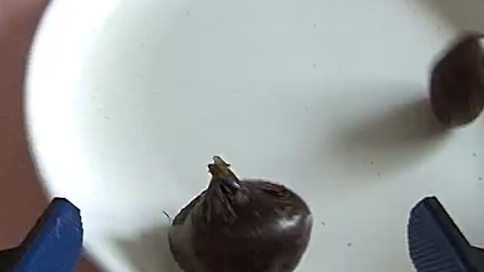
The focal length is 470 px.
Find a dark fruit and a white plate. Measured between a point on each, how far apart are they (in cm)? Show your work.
Dark fruit: pixel (240, 231), depth: about 13.5 cm
White plate: pixel (270, 31), depth: about 23.5 cm
Difference in the image plane: about 7.1 cm
Depth difference = 23.5 - 13.5 = 10.0 cm
Total distance = sqrt(difference in the image plane^2 + depth difference^2) = sqrt(7.1^2 + 10.0^2) = 12.3 cm
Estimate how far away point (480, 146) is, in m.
0.198
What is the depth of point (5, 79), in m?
0.213
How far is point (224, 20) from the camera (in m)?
0.237
